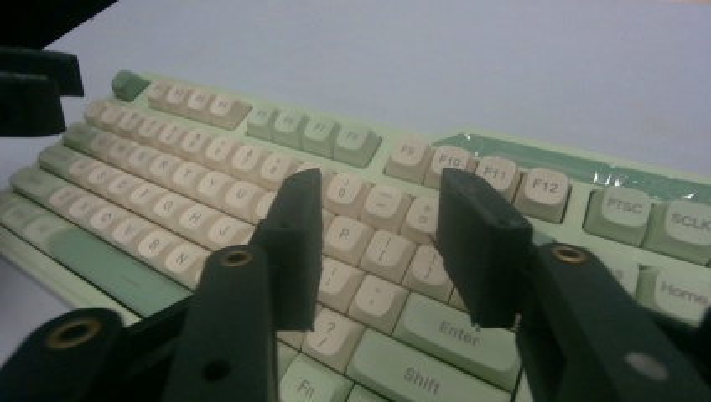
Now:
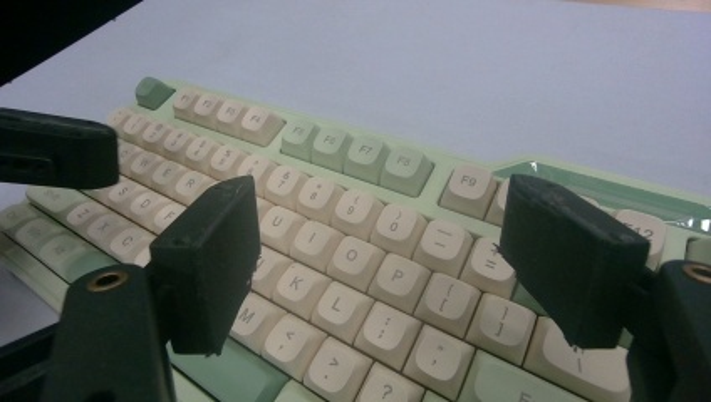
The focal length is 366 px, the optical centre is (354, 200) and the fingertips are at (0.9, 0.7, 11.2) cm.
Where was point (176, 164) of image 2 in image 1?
[150, 149]
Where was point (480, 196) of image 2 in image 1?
[417, 163]
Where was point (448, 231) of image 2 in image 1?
[388, 194]
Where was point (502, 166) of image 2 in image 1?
[439, 138]
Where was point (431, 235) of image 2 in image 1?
[374, 197]
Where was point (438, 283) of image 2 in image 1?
[378, 238]
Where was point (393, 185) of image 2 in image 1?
[344, 158]
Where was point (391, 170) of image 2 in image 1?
[341, 144]
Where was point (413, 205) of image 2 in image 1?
[361, 174]
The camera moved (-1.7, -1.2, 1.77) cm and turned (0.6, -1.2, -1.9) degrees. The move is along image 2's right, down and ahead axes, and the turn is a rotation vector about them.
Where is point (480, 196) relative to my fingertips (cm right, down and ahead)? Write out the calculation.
Same point in image 1: (417, 163)
Lens distortion: small
Corrected for the turn = (417, 163) rotated by (-0.6, 1.2, 1.9) degrees = (426, 169)
Disparity in x = 426 - 480 = -54 px
Pixels from centre = 426 - 354 = 72 px
Depth = (focal length × move right - pixels from centre × move ahead) / disparity = (366 × (-1.7) - 72 × 1.77) / (-54) = (-622.2 - 127.44) / (-54) = -749.64 / (-54) = 13.9 cm
Right of the camera = (x - centre x) × depth / focal length = (480 - 354) × 13.9 / 366 = 4.8 cm
Down from the camera = (y - centre y) × depth / focal length = (196 - 200) × 13.9 / 366 = -0.2 cm
From the fingertips = (right, down, depth) - fingertips = (4.8, -0.2, 13.9) - (0.9, 0.7, 11.2) = (3.9, -0.9, 2.7) cm
Between the fingers? no
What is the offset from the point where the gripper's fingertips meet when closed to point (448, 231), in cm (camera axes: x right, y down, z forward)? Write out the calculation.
Same point in image 1: (388, 194)
Lens distortion: small
Corrected for the turn = (388, 194) rotated by (-0.6, 1.2, 1.9) degrees = (396, 199)
Disparity in x = 396 - 448 = -52 px
Pixels from centre = 396 - 354 = 42 px
Depth = (focal length × move right - pixels from centre × move ahead) / disparity = (366 × (-1.7) - 42 × 1.77) / (-52) = (-622.2 - 74.34) / (-52) = -696.54 / (-52) = 13.4 cm
Right of the camera = (x - centre x) × depth / focal length = (448 - 354) × 13.4 / 366 = 3.4 cm
Down from the camera = (y - centre y) × depth / focal length = (231 - 200) × 13.4 / 366 = 1.1 cm
From the fingertips = (right, down, depth) - fingertips = (3.4, 1.1, 13.4) - (0.9, 0.7, 11.2) = (2.5, 0.4, 2.2) cm
Between the fingers? no
